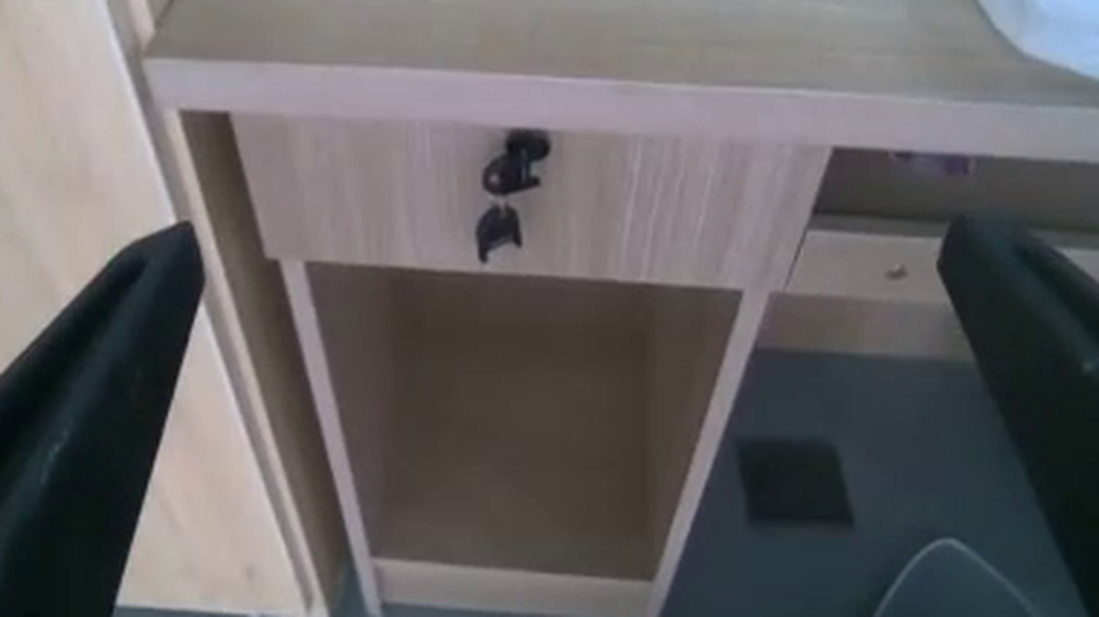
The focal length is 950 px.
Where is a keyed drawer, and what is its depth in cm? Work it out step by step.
Position in the image: (642, 210)
Endpoints: (249, 185), (805, 219)
Size in the image = √((805 − 249)² + (219 − 185)²) = 557 px
Physical size ≈ 26.8 cm
Depth = focal length × physical size / size in the image = 950 × 26.8 / 557 = 45.7 cm
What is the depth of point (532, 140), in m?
0.421
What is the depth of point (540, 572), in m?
0.807
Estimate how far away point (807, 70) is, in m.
0.395
